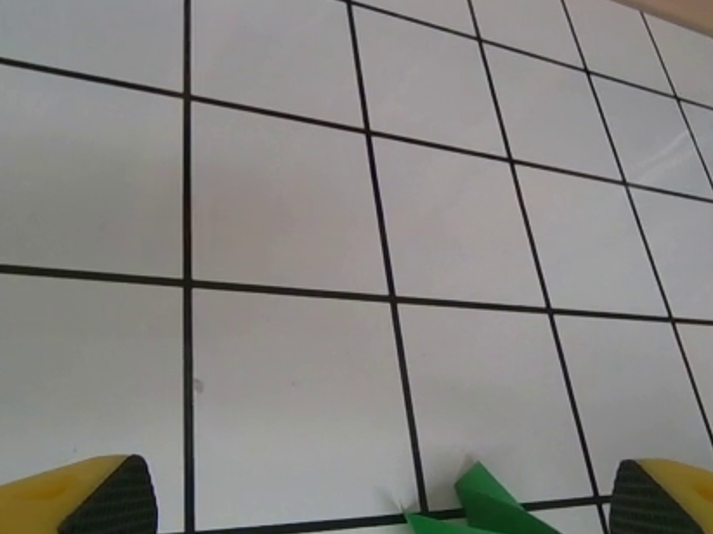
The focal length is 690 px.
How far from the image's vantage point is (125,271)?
283 millimetres

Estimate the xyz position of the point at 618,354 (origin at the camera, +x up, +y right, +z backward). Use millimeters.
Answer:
(-50, 149, -388)

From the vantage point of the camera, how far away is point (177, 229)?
0.989 ft

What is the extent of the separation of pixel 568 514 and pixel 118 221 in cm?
24.5

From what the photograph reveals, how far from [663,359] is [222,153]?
0.279m

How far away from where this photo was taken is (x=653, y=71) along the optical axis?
1.803 feet

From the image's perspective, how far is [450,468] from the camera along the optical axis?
0.309 metres

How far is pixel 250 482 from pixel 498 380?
0.450 ft

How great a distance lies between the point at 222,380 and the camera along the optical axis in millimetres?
281

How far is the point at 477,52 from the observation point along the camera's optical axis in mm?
454

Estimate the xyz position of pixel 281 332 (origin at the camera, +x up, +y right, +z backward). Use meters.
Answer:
(-0.028, -0.032, -0.302)

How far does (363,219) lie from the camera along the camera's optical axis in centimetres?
35.0

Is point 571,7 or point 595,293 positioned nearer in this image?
point 595,293

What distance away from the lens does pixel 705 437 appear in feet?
1.280

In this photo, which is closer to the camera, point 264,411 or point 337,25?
point 264,411

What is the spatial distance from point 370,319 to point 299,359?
0.043 m

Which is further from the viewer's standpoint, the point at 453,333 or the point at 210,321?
the point at 453,333

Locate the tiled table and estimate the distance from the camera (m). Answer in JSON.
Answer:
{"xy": [288, 203], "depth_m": 0.333}
